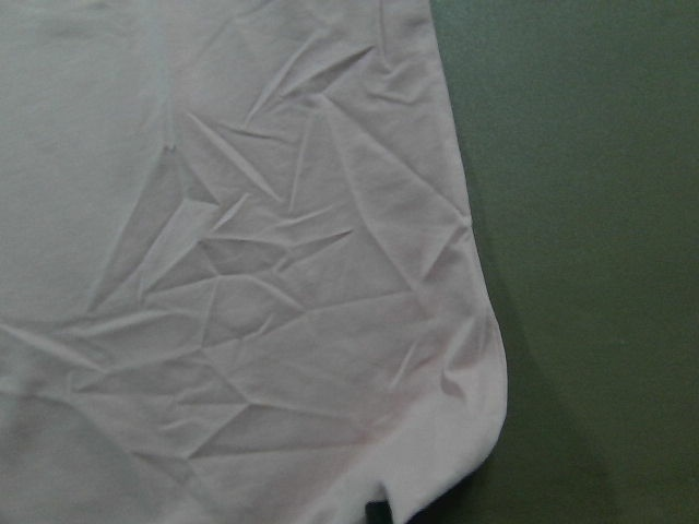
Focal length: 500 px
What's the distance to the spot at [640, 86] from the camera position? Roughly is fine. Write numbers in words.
one hundred ninety millimetres
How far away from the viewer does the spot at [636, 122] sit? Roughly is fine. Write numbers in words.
one hundred eighty-eight millimetres
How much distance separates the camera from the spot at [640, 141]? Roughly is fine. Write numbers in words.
one hundred eighty-eight millimetres
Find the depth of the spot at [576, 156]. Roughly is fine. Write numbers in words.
one hundred eighty-nine millimetres
